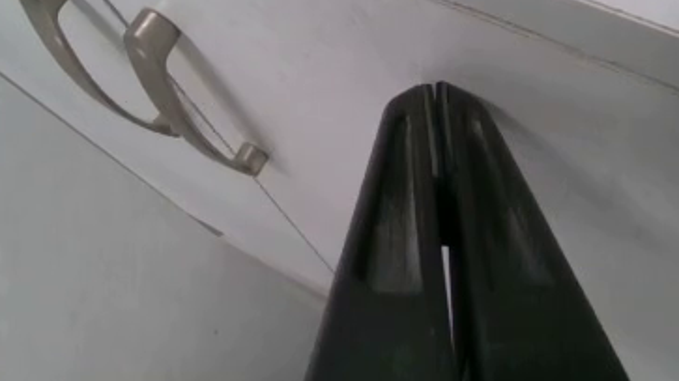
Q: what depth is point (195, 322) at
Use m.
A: Approximately 1.051 metres.
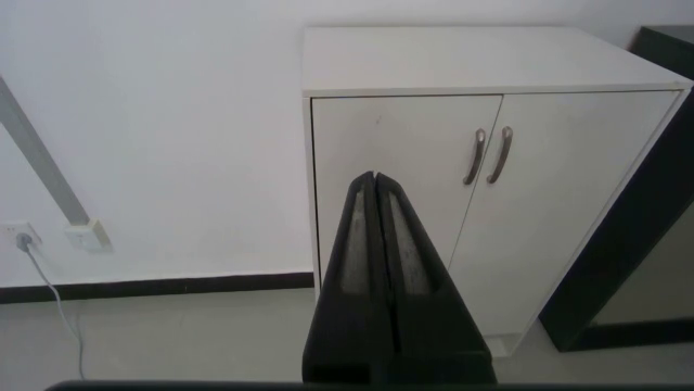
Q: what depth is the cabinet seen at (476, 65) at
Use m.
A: Approximately 0.542 metres.
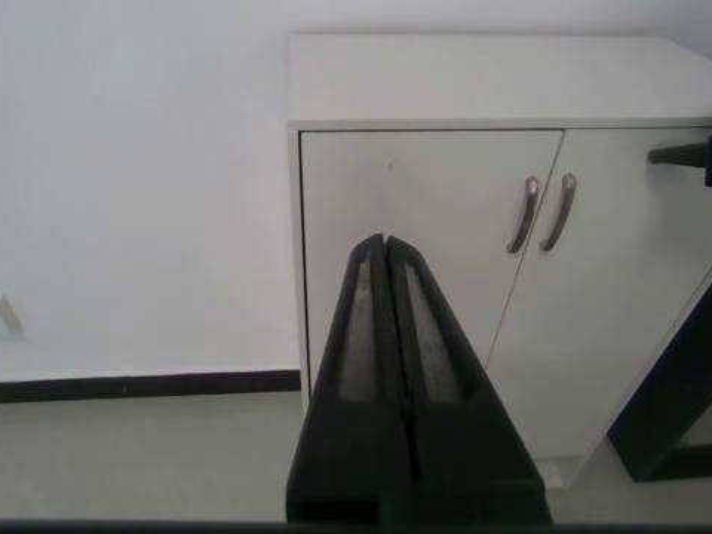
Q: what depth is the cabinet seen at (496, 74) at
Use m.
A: Approximately 0.578 metres.
